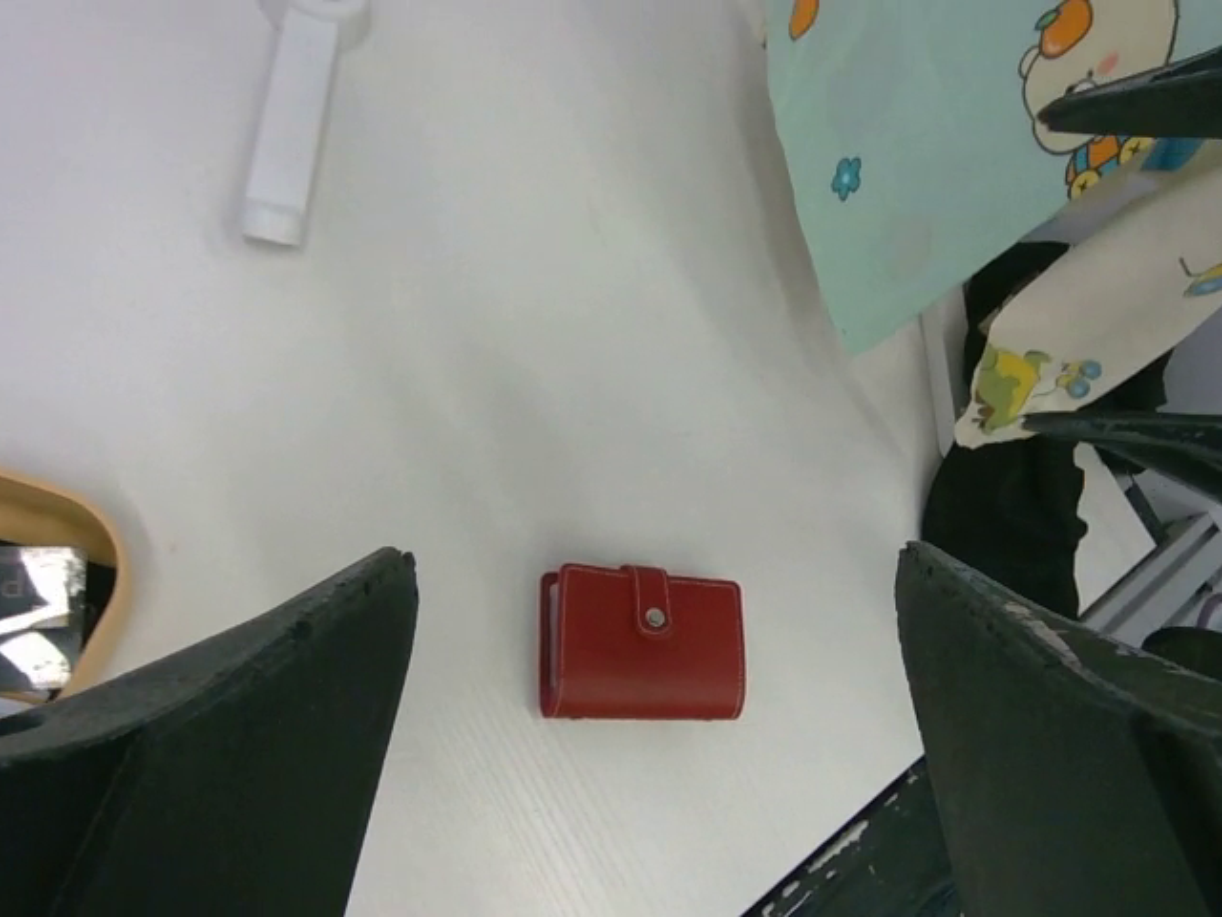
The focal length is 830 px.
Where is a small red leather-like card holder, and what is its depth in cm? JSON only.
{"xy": [642, 654], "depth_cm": 41.2}
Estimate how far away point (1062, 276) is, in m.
0.376
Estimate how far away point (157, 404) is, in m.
0.383
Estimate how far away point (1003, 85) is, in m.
0.386
